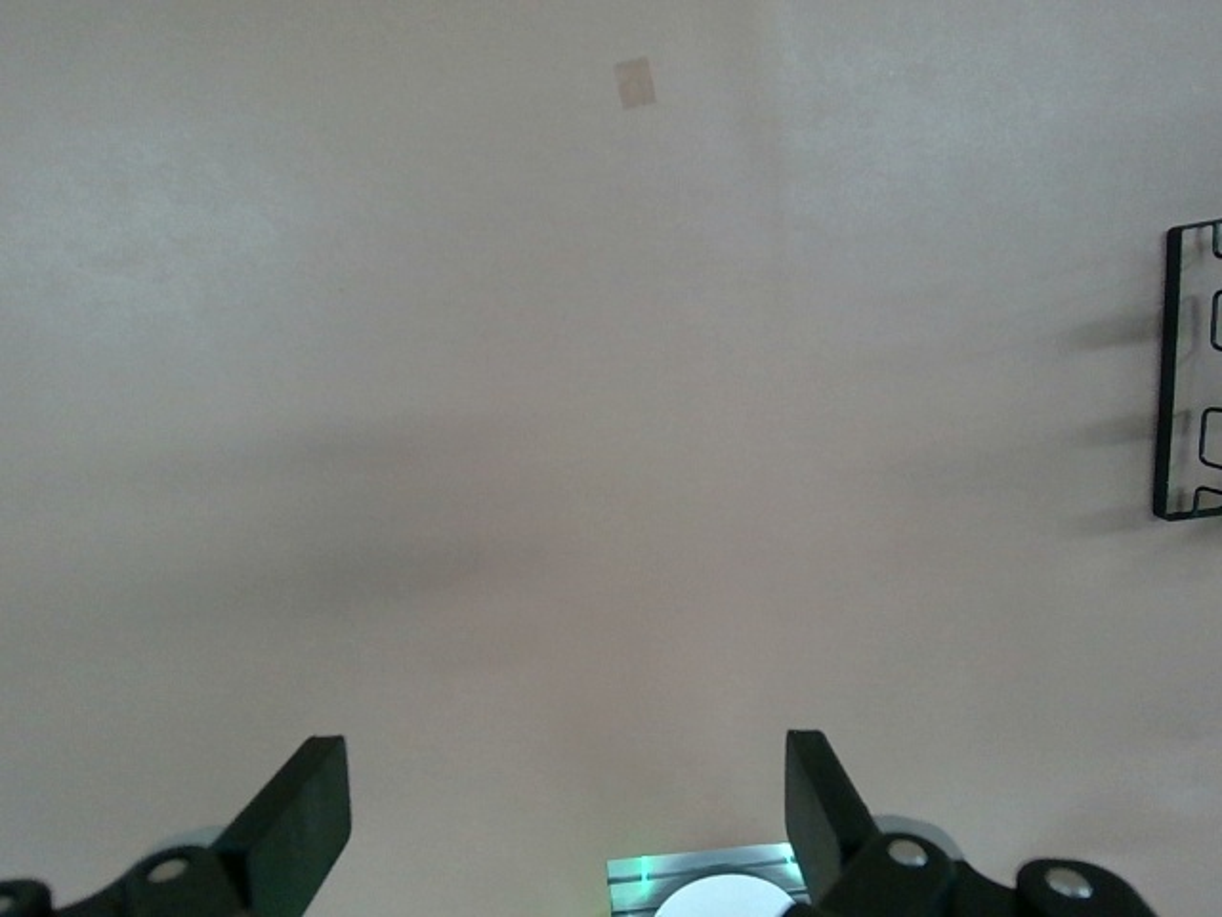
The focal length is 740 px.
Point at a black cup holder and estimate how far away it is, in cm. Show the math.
Position in the image: (1188, 373)
Edge pixels: (1186, 224), (1186, 518)
Size in pixels = 518 - 224 = 294 px
Real size ≈ 22.8 cm
Distance = focal length * real size / size in pixels = 740 * 22.8 / 294 = 57.4 cm
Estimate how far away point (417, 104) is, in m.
0.502
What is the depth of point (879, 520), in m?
0.587
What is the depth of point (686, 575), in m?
0.596
